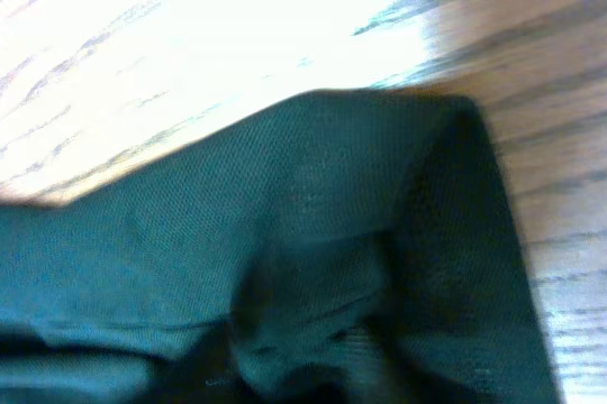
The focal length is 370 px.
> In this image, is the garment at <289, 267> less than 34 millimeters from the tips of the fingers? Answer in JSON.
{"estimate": true}
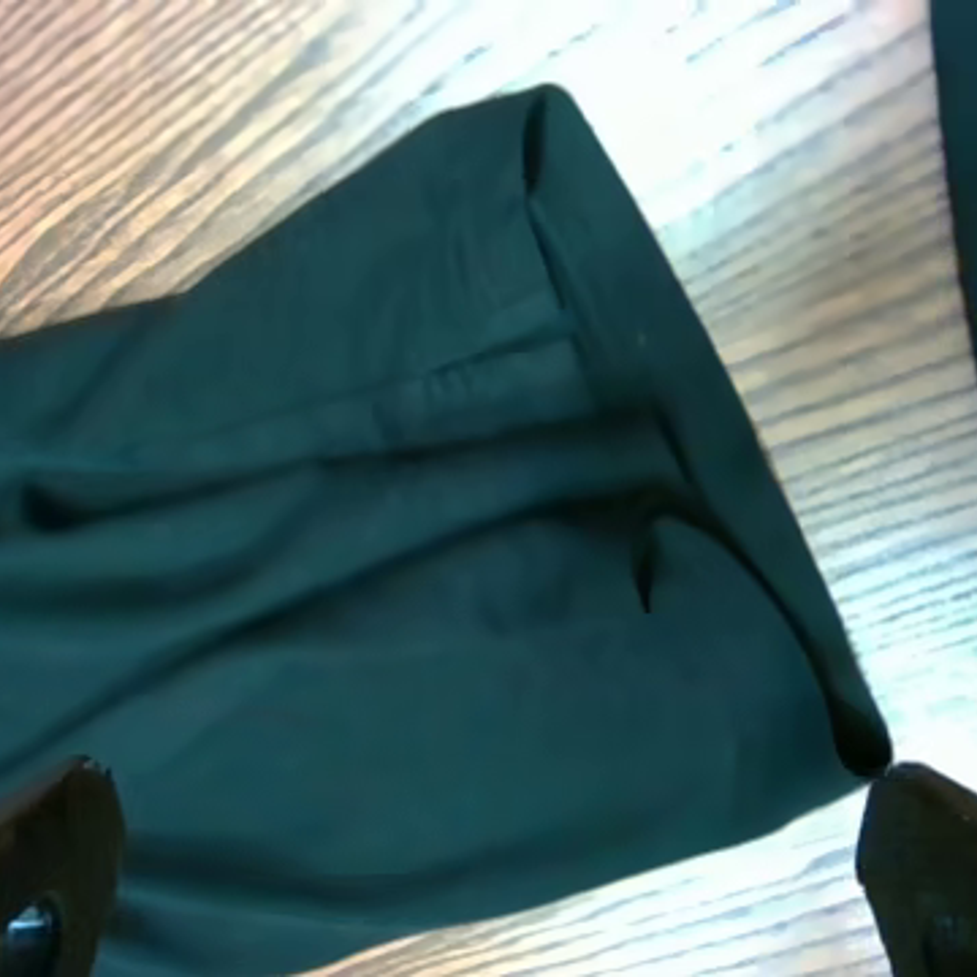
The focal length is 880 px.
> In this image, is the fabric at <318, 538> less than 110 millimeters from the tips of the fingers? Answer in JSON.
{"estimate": false}
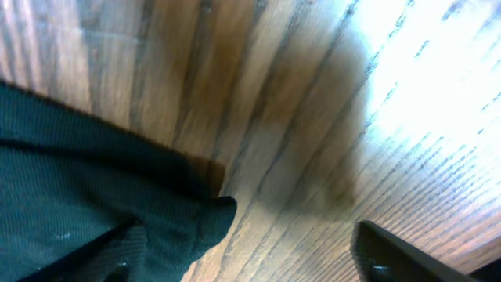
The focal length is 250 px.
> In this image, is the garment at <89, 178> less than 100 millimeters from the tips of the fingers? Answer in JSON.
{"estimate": true}
